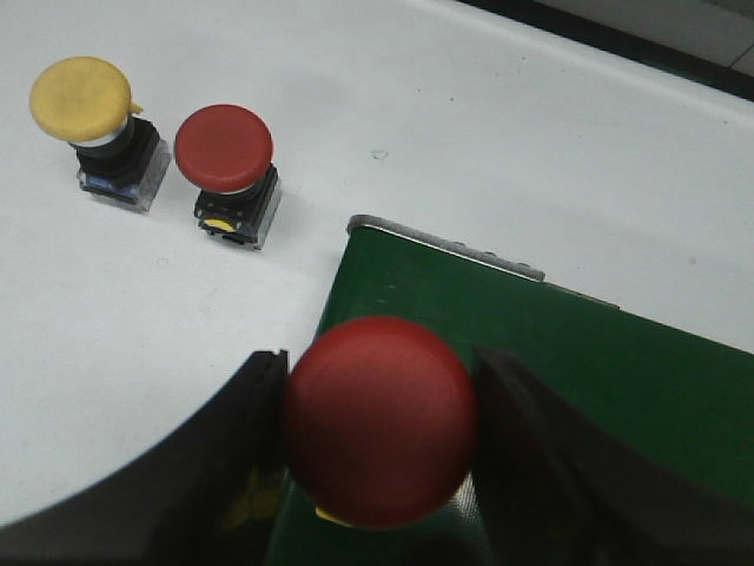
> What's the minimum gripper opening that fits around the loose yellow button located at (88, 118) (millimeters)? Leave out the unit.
38
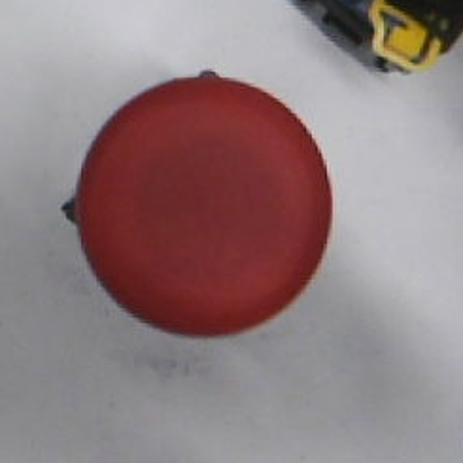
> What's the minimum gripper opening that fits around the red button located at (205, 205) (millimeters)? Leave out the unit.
38
